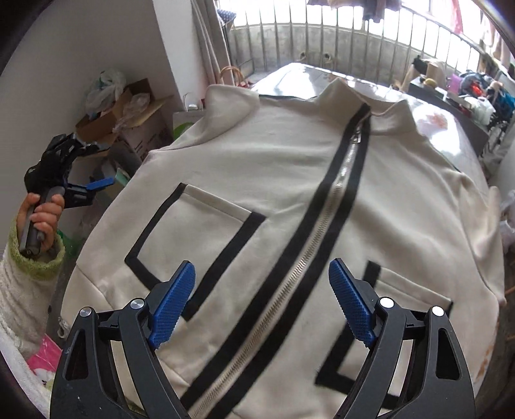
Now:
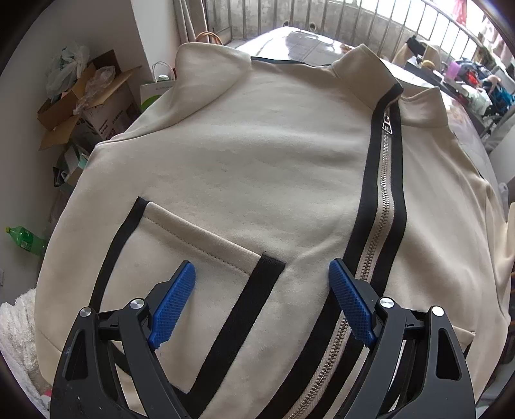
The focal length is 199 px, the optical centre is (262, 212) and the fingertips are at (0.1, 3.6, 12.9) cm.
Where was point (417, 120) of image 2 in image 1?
[385, 129]
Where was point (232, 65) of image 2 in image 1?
[245, 102]
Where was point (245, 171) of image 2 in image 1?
[247, 169]
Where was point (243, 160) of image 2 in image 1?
[247, 163]
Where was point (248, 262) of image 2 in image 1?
[242, 215]
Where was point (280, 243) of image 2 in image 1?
[264, 206]
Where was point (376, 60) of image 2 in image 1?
[347, 89]
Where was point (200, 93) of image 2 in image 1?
[223, 122]
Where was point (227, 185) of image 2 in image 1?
[236, 177]
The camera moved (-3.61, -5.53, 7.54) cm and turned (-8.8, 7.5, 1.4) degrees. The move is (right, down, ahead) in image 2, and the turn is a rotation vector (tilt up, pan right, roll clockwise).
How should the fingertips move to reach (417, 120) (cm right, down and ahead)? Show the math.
Same point in image 1: (385, 129)
Lens distortion: too large to triangulate
Depth by eye ≈ 17.0 cm
Right of the camera ≈ 19.3 cm
Down from the camera ≈ -11.4 cm
Offset = (right, down, depth) − fingertips = (19.3, -11.4, 17.0) − (0.1, 3.6, 12.9) = (19.2, -15.0, 4.1) cm
Would closing now pinch that exact spot? no
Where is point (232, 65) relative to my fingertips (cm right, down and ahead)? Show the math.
Same point in image 1: (245, 102)
Lens distortion: too large to triangulate
Depth by eye ≈ 19.6 cm
Right of the camera ≈ -3.8 cm
Down from the camera ≈ -18.3 cm
Offset = (right, down, depth) − fingertips = (-3.8, -18.3, 19.6) − (0.1, 3.6, 12.9) = (-3.9, -21.9, 6.7) cm
Would closing now pinch that exact spot? no
